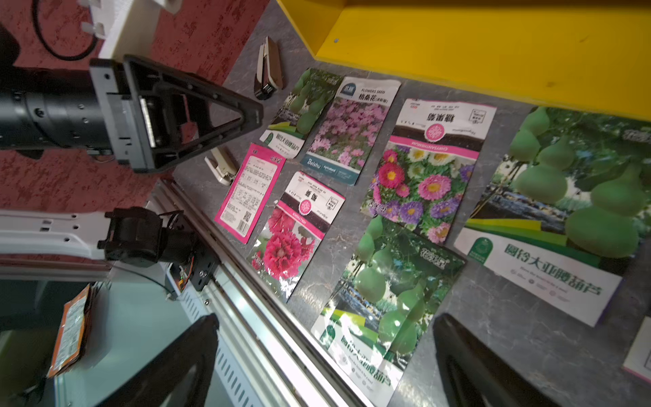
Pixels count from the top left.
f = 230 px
The hollyhock bag at [303, 214] — depth?
37.2 centimeters
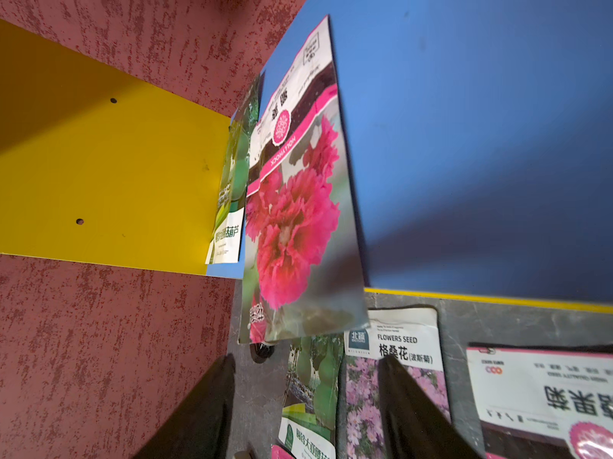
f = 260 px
The hollyhock bag at [302, 279] — depth?
12.2 centimeters
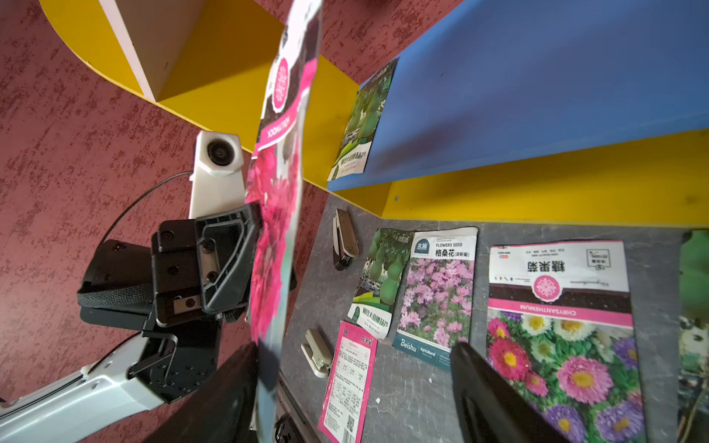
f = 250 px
The blue board at [525, 79] — depth?
18.3 centimeters
